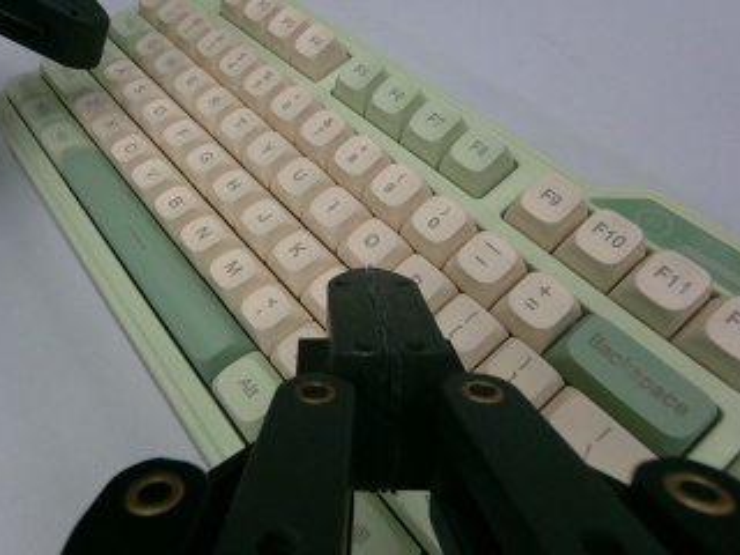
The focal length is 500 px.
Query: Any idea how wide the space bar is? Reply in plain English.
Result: Around 1.7 centimetres, I'd say.
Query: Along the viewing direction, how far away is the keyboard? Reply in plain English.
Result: That's 18.4 centimetres.
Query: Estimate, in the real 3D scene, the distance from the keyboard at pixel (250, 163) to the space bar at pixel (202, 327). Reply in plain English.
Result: approx 6.6 centimetres
